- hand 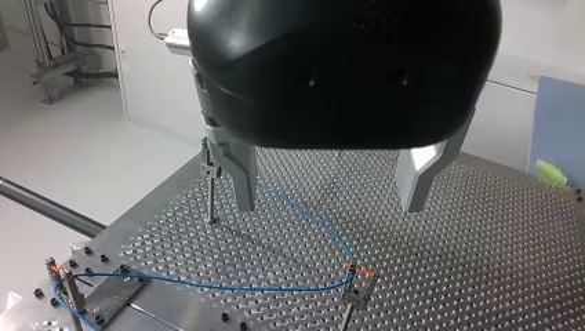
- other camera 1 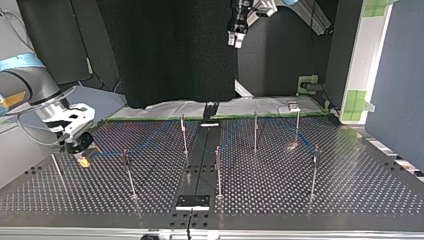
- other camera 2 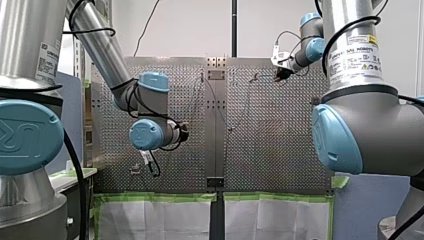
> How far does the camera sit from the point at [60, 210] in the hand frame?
Approximately 0.74 meters.
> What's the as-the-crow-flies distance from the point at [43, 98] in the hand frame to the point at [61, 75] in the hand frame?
That's roughly 0.17 meters.
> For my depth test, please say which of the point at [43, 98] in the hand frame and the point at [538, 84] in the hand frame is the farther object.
The point at [43, 98] in the hand frame is farther.
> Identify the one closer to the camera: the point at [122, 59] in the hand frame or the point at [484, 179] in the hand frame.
The point at [484, 179] in the hand frame sits closer.
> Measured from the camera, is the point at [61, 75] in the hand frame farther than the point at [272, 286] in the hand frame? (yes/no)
yes
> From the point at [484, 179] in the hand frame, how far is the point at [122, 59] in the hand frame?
1.71 meters or so.
